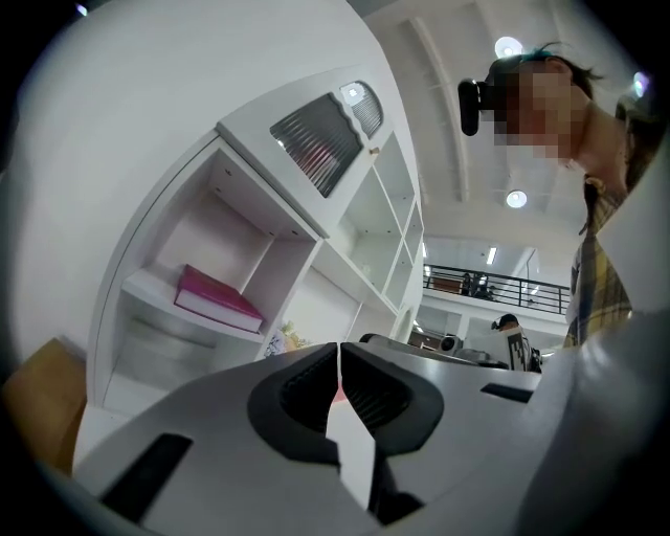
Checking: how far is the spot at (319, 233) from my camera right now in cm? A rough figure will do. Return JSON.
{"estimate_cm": 34}
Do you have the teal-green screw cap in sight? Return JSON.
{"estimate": false}
